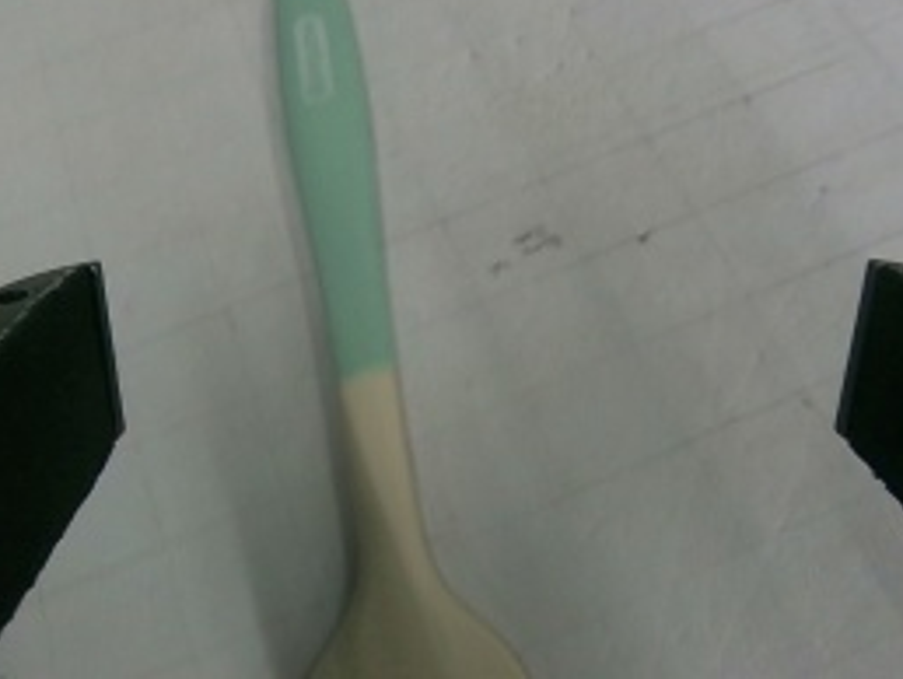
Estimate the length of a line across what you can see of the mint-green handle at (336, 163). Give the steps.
Real size ≈ 1.7 cm
Edge pixels: (296, 170), (372, 158)
Size in pixels = √((372 − 296)² + (170 − 158)²) = 77 px
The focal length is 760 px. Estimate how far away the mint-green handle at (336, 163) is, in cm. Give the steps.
Depth = focal length × real size ÷ size in pixels = 760 × 1.7 ÷ 77 = 16.8 cm
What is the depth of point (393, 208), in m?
0.159
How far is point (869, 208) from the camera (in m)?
0.148
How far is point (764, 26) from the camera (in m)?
0.168
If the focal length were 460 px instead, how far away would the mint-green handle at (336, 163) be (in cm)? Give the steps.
Depth = focal length × real size ÷ size in pixels = 460 × 1.7 ÷ 77 = 10.2 cm
